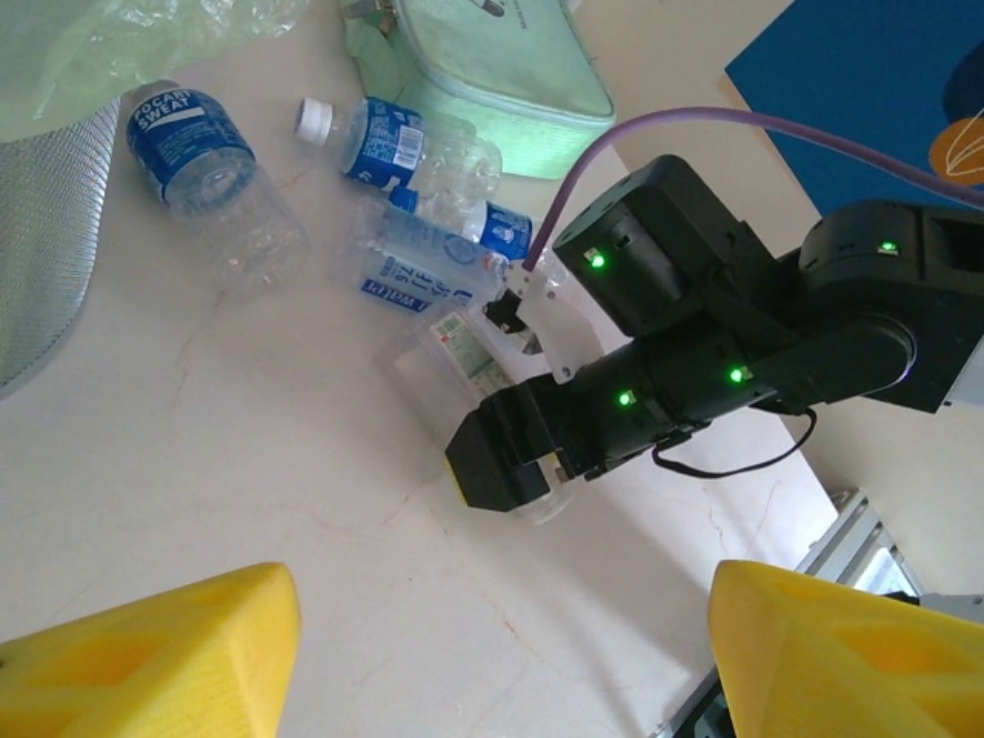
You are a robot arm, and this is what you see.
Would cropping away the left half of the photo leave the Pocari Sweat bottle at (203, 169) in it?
No
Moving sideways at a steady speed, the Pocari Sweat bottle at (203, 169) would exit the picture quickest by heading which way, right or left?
Left
